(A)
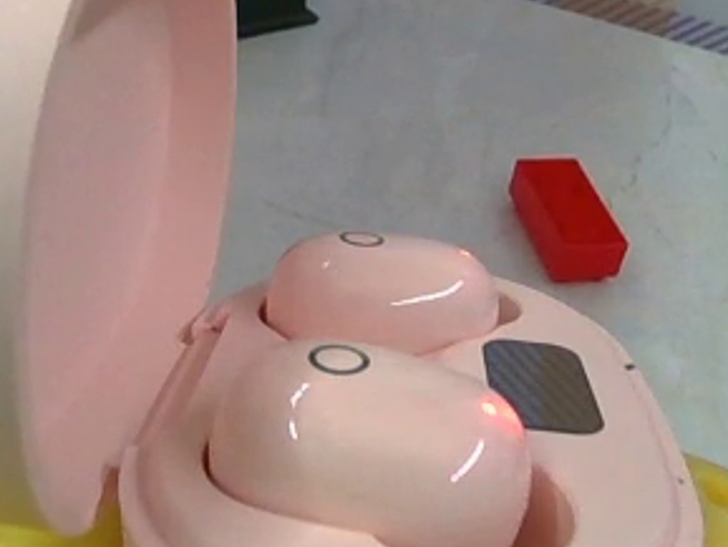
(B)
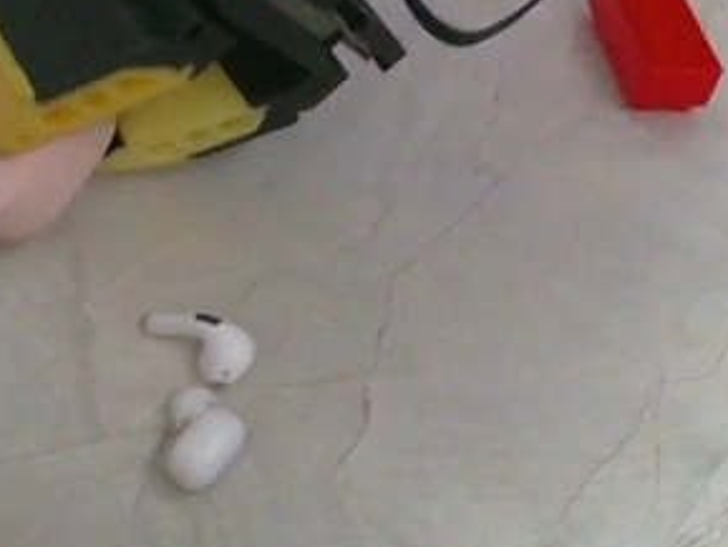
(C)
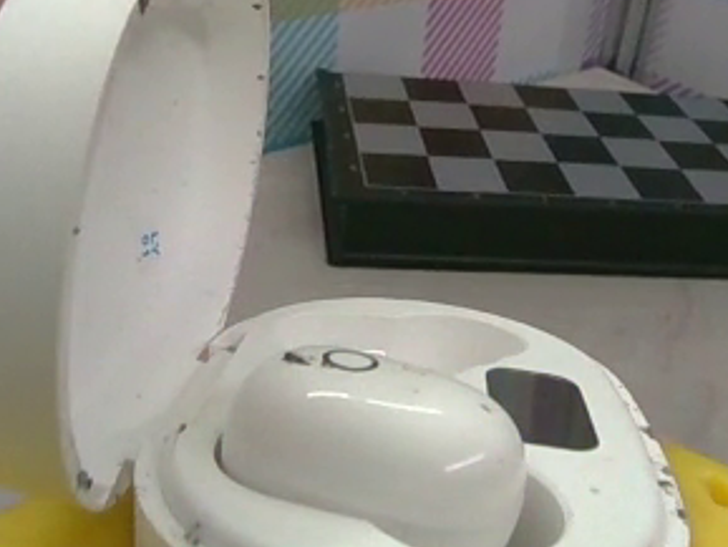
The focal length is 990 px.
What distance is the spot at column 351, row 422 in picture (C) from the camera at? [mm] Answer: About 64 mm
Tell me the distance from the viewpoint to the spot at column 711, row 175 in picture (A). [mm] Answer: About 520 mm
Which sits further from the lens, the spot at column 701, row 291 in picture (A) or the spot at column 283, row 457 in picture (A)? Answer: The spot at column 701, row 291 in picture (A)
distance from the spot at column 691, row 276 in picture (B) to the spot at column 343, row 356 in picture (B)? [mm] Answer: About 120 mm
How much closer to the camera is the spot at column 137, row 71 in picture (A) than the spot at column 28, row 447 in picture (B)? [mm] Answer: 178 mm
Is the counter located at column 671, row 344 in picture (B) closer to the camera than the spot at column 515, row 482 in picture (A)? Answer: No
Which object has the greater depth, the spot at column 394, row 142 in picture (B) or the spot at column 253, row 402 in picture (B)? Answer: The spot at column 394, row 142 in picture (B)
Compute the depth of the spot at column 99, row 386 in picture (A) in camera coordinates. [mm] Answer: About 78 mm
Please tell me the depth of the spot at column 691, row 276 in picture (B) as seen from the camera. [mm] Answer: About 322 mm
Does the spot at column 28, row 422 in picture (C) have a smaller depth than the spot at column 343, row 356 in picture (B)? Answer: Yes
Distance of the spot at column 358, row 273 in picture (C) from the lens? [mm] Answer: About 542 mm
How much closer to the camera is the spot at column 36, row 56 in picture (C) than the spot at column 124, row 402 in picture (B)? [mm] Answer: 214 mm
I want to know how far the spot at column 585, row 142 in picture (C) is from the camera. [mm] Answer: About 617 mm
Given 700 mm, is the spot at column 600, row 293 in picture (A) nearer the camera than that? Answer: Yes
